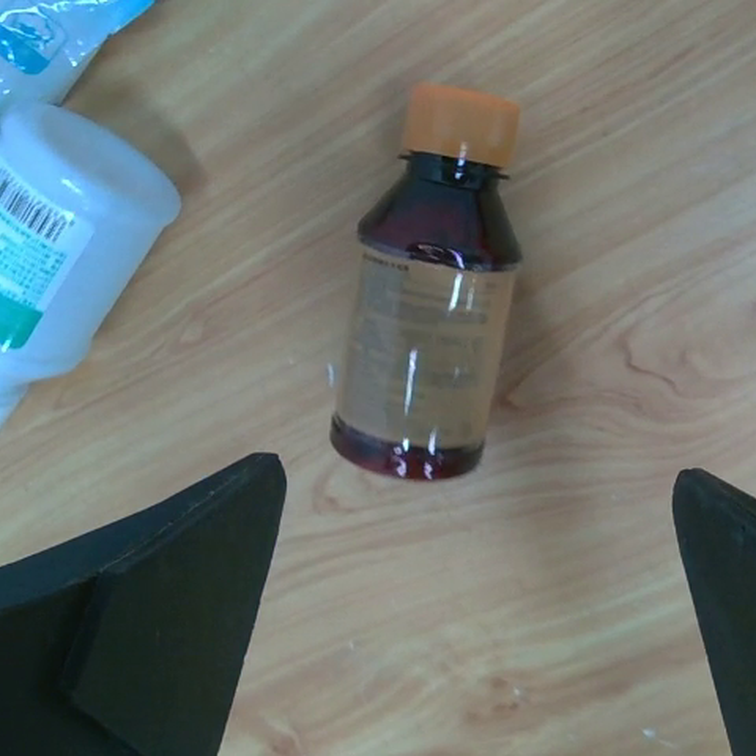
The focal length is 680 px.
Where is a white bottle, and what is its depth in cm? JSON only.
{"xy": [70, 205], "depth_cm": 16.8}
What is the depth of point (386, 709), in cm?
25.8
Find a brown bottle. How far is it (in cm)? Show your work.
Position in the image: (440, 263)
Edge pixels: (406, 478), (461, 90)
Apparent size = √((461 - 406)² + (478 - 90)²) = 392 px
Actual size ≈ 9.8 cm
Distance from the camera = focal length × actual size / apparent size = 680 × 9.8 / 392 = 17.0 cm
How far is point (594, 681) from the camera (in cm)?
24.6
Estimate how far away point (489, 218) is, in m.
0.168
